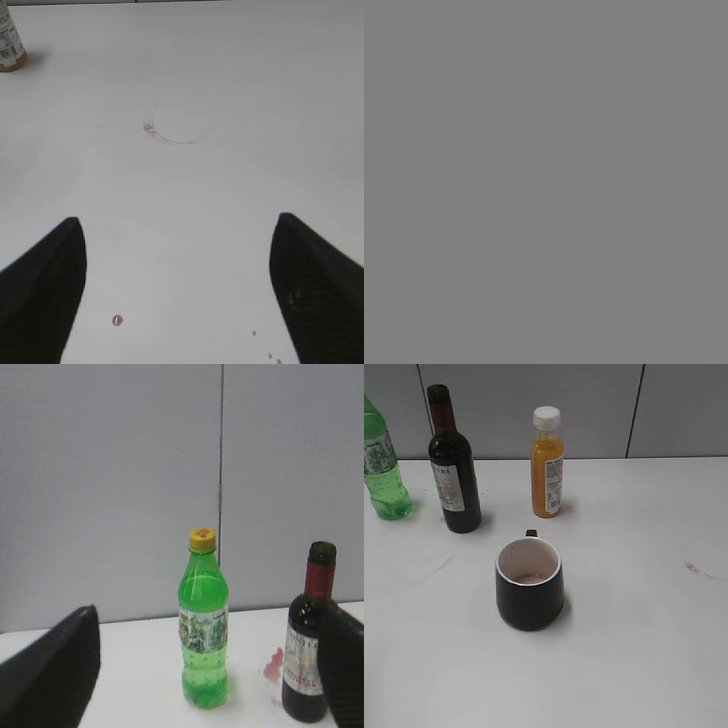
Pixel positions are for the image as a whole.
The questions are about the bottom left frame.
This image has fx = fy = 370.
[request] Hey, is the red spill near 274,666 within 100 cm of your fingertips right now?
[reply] yes
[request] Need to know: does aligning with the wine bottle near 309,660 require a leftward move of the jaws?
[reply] no
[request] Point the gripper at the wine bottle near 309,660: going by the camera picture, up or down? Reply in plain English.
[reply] From the wrist cam's viewpoint, getting the tool on the wine bottle near 309,660 means going down.
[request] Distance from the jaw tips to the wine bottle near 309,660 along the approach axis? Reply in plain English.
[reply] Along where the gripper points, the separation between its tips and the wine bottle near 309,660 is 23.4 cm.
